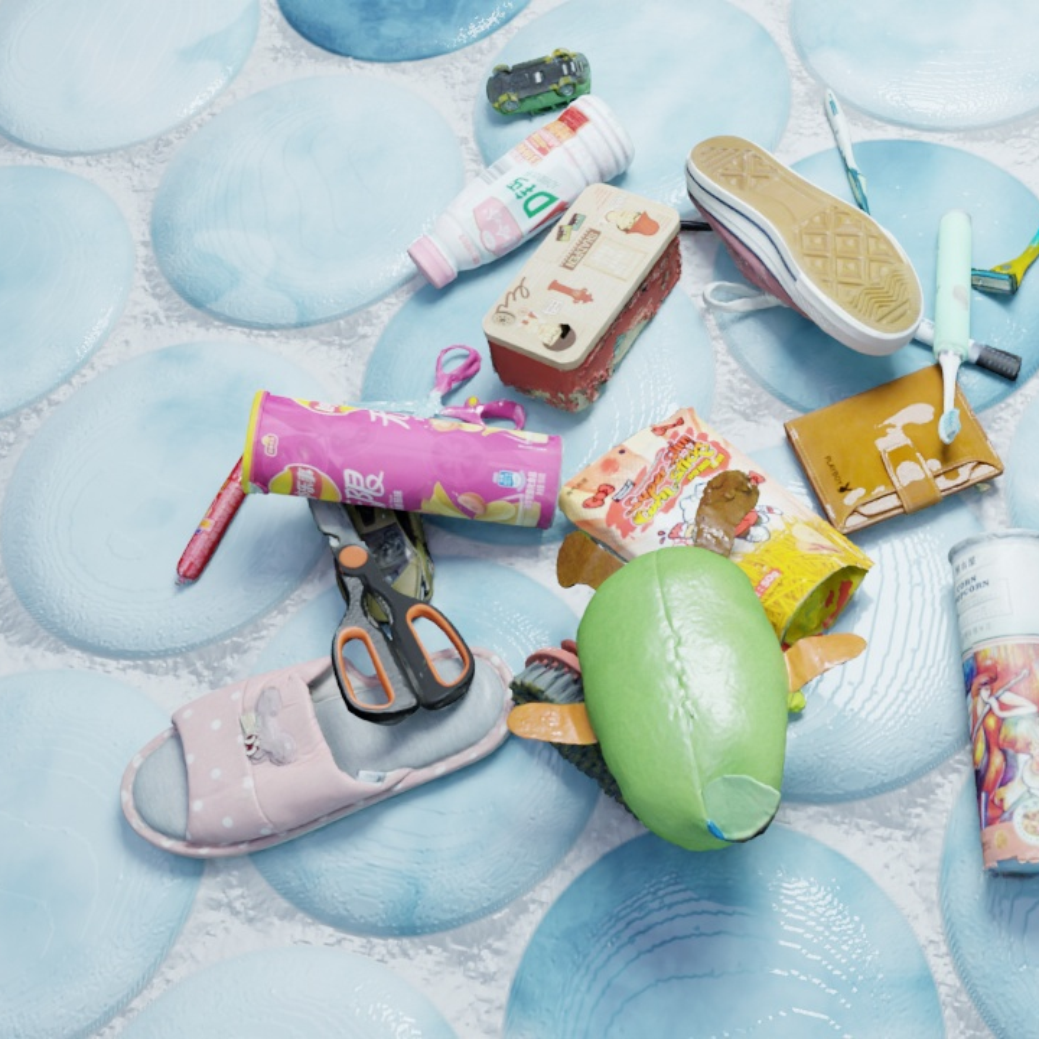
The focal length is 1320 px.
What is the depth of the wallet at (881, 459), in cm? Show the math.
Edge pixels: (809, 483), (974, 417)
Real size parallel to the image plane ~ 12.8 cm
Size in pixels = sqrt((974 - 809)**2 + (483 - 417)**2) = 178 px
Depth = focal length * real size / size in pixels = 1320 * 12.8 / 178 = 94.9 cm
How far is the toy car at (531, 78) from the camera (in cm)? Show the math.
Edge pixels: (486, 98), (590, 70)
Real size parallel to the image plane ~ 9.1 cm
Size in pixels = sqrt((590 - 486)**2 + (98 - 70)**2) = 108 px
Depth = focal length * real size / size in pixels = 1320 * 9.1 / 108 = 111.2 cm
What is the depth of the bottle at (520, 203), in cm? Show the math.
Edge pixels: (419, 269), (618, 121)
Real size parallel to the image plane ~ 20.0 cm
Size in pixels = sqrt((618 - 419)**2 + (269 - 121)**2) = 248 px
Depth = focal length * real size / size in pixels = 1320 * 20.0 / 248 = 106.5 cm
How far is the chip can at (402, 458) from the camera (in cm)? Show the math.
Edge pixels: (246, 440), (560, 484)
Real size parallel to the image plane ~ 22.1 cm
Size in pixels = sqrt((560 - 246)**2 + (484 - 440)**2) = 317 px
Depth = focal length * real size / size in pixels = 1320 * 22.1 / 317 = 92.0 cm
